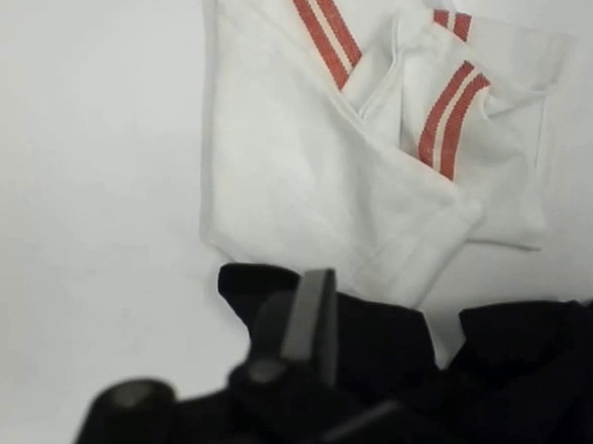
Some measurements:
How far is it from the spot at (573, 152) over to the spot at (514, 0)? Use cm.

It comes to 10.3 cm.

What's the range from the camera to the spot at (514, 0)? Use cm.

About 44.4 cm from the camera.

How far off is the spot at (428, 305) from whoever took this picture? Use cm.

Looks like 49.4 cm.

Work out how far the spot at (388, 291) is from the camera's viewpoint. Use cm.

About 48.3 cm from the camera.

